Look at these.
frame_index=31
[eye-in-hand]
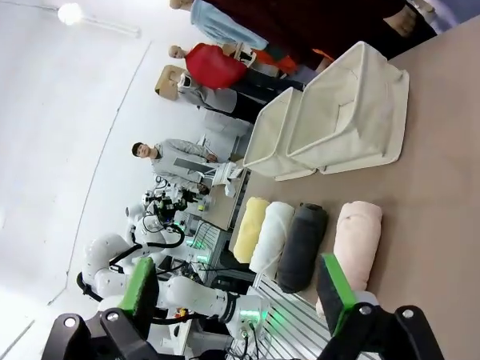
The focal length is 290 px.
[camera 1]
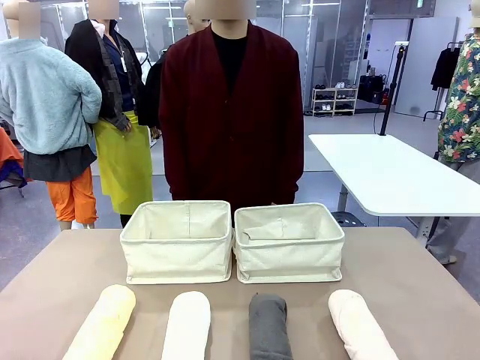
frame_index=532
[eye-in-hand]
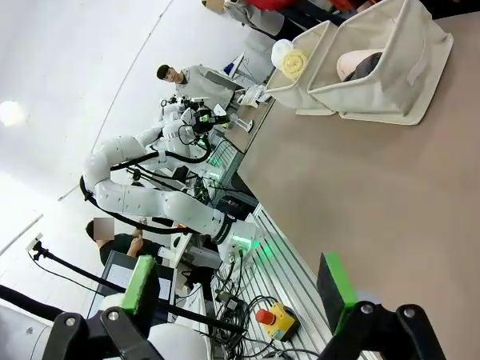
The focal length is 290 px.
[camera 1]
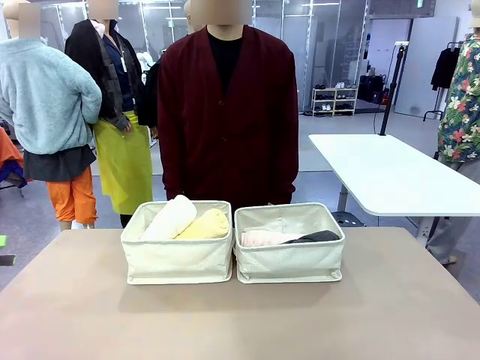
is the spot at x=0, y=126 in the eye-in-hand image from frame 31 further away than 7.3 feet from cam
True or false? True
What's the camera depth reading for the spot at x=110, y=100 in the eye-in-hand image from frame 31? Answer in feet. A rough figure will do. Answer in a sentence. Relative to the camera, the spot at x=110, y=100 in the eye-in-hand image from frame 31 sits at a depth of 14 feet.
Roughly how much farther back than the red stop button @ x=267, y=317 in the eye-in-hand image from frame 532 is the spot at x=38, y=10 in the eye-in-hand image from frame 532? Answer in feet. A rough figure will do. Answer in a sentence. The spot at x=38, y=10 in the eye-in-hand image from frame 532 is farther from the camera than the red stop button @ x=267, y=317 in the eye-in-hand image from frame 532 by 9 feet.
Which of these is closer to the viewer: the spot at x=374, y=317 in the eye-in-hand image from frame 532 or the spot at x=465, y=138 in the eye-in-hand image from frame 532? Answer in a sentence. Looking at the spot at x=374, y=317 in the eye-in-hand image from frame 532 and the spot at x=465, y=138 in the eye-in-hand image from frame 532, what sits nearer the lens is the spot at x=374, y=317 in the eye-in-hand image from frame 532.
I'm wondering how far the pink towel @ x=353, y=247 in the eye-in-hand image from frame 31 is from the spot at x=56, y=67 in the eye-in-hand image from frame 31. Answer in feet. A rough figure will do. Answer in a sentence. A string stretched from the spot at x=56, y=67 in the eye-in-hand image from frame 31 to the pink towel @ x=353, y=247 in the eye-in-hand image from frame 31 would measure 17 feet.
